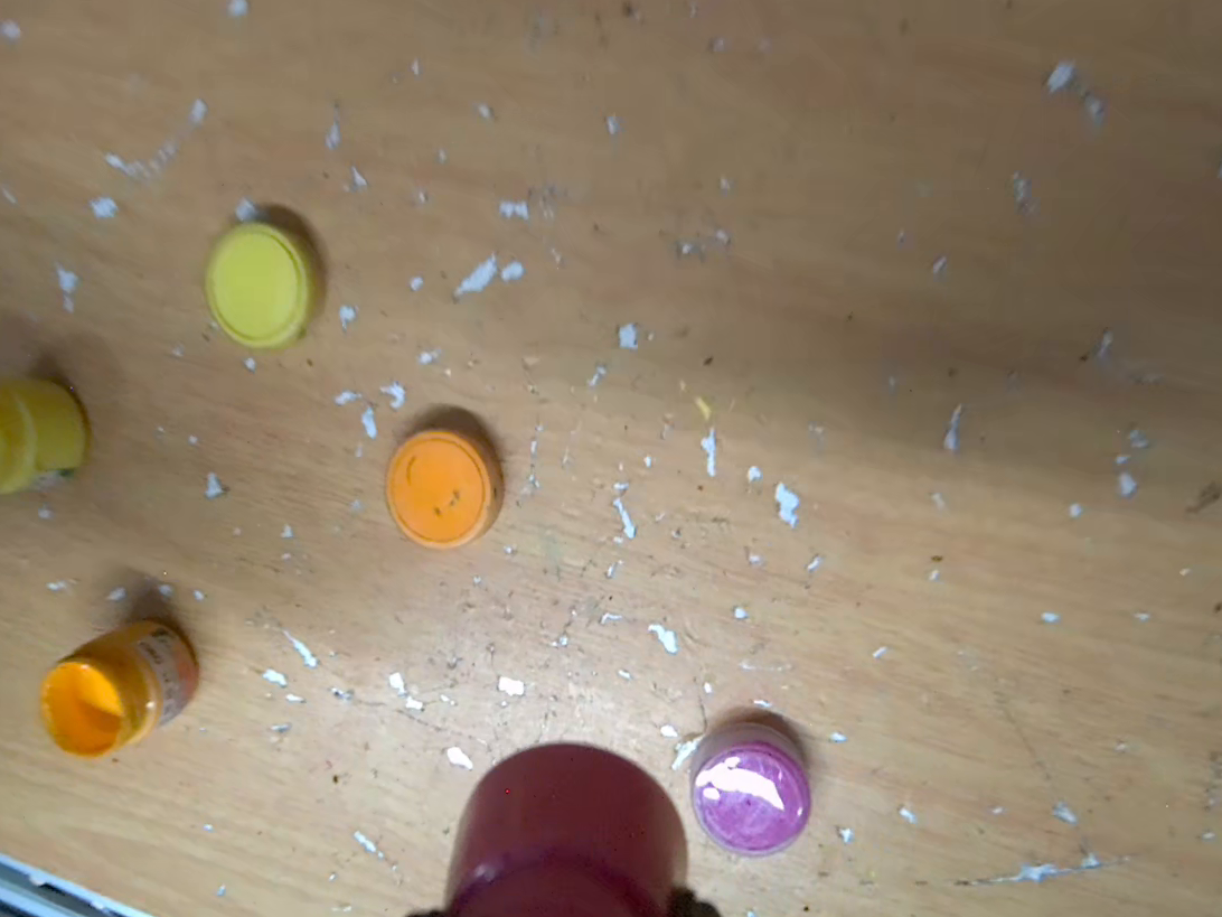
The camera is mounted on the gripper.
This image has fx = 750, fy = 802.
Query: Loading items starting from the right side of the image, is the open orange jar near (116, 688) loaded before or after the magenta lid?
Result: after
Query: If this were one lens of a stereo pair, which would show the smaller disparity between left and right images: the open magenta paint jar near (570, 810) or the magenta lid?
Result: the magenta lid
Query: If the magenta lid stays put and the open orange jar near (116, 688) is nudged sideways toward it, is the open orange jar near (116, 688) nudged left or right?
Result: right
